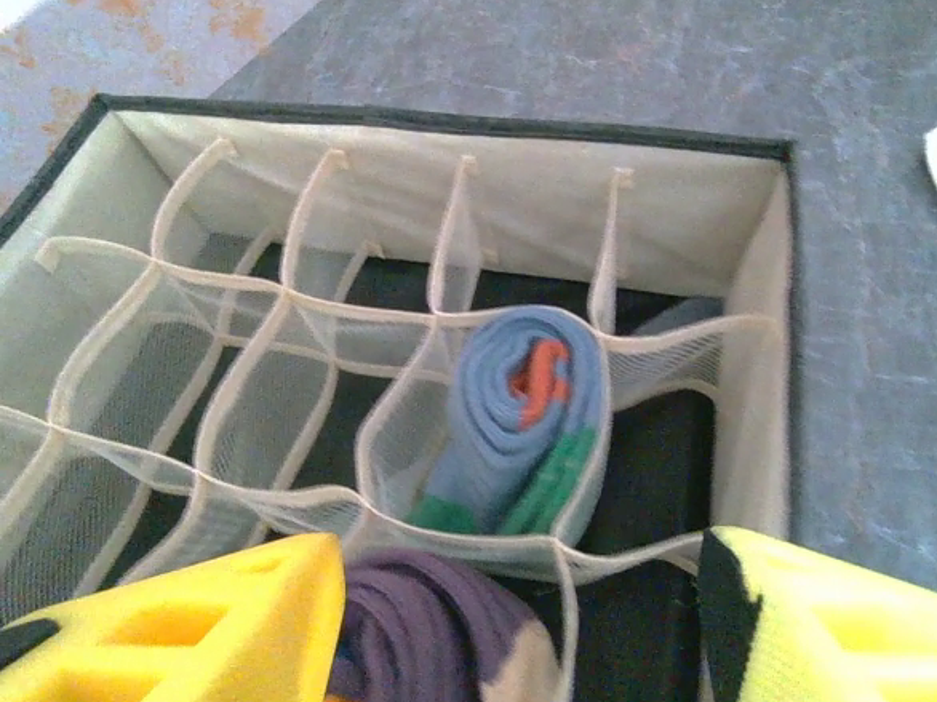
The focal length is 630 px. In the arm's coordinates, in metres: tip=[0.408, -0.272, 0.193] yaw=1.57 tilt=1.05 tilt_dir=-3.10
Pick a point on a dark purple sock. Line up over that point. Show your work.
Dark purple sock: pixel (424, 634)
Spot straight below the gripper: (547, 662)
Gap right in the picture ~ -0.033 m
Gap up in the picture ~ 0.004 m
Picture right, in the arm's axes = (cos(yaw), sin(yaw)) = (cos(1.57), sin(1.57)) = (0.001, 1.000)
Picture up, in the arm's axes = (-sin(yaw), cos(yaw)) = (-1.000, 0.001)
Move = gap right * picture right + gap up * picture up = -0.033 * (0.001, 1.000) + 0.004 * (-1.000, 0.001) = (-0.004, -0.033) m
Target = tip + move = (0.408, -0.272) + (-0.004, -0.033) = (0.404, -0.305) m
Distance to move = sqrt((-0.004)**2 + (-0.033)**2) = 0.033 m
Lined up before the move (within 0.02 m)? 0.033 >= 0.02, so no
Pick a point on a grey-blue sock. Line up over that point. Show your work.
Grey-blue sock: pixel (528, 418)
Spot straight below the gripper: (547, 662)
Gap right in the picture ~ -0.002 m
Gap up in the picture ~ 0.067 m
Picture right, in the arm's axes = (cos(yaw), sin(yaw)) = (cos(1.57), sin(1.57)) = (0.001, 1.000)
Picture up, in the arm's axes = (-sin(yaw), cos(yaw)) = (-1.000, 0.001)
Move = gap right * picture right + gap up * picture up = -0.002 * (0.001, 1.000) + 0.067 * (-1.000, 0.001) = (-0.067, -0.002) m
Target = tip + move = (0.408, -0.272) + (-0.067, -0.002) = (0.341, -0.274) m
Distance to move = sqrt((-0.067)**2 + (-0.002)**2) = 0.067 m
Lined up before the move (within 0.02 m)? 0.067 >= 0.02, so no
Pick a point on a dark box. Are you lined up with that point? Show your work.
Dark box: pixel (478, 123)
Spot straight below the gripper: (547, 662)
Gap right in the picture ~ -0.019 m
Gap up in the picture ~ 0.198 m
Picture right, in the arm's axes = (cos(yaw), sin(yaw)) = (cos(1.57), sin(1.57)) = (0.001, 1.000)
Picture up, in the arm's axes = (-sin(yaw), cos(yaw)) = (-1.000, 0.001)
Move = gap right * picture right + gap up * picture up = -0.019 * (0.001, 1.000) + 0.198 * (-1.000, 0.001) = (-0.198, -0.019) m
Target = tip + move = (0.408, -0.272) + (-0.198, -0.019) = (0.210, -0.291) m
Distance to move = sqrt((-0.198)**2 + (-0.019)**2) = 0.199 m
Lined up (within 0.02 m)? 0.199 >= 0.02, so no
